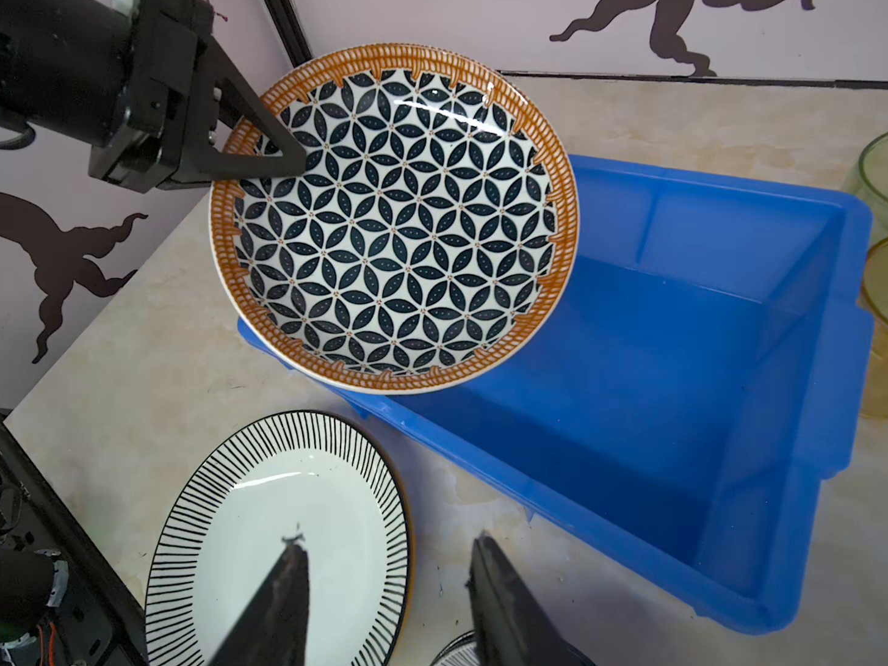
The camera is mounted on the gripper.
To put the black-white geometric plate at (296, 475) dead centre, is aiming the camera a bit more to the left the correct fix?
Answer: Yes
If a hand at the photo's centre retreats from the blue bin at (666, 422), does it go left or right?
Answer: Left
